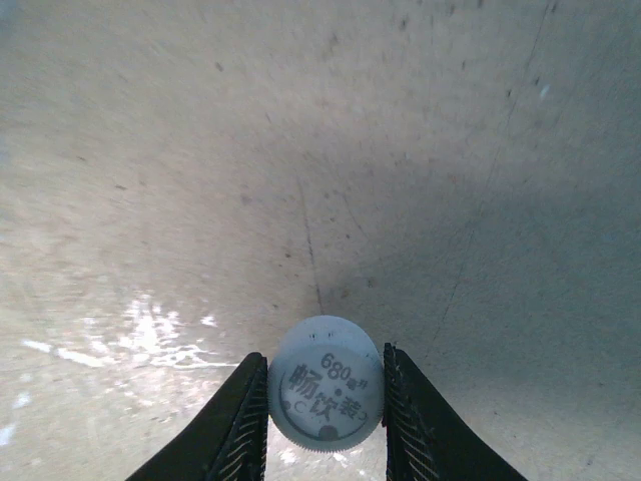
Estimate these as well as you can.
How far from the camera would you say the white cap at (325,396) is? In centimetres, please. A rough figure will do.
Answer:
~9 cm
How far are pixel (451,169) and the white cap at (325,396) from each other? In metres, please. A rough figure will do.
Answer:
~0.07 m
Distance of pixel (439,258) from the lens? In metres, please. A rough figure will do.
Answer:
~0.12 m
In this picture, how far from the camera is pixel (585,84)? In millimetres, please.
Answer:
~113 mm
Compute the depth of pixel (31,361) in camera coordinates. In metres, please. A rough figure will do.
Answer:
~0.12 m
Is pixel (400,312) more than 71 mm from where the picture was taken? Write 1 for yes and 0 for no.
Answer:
1
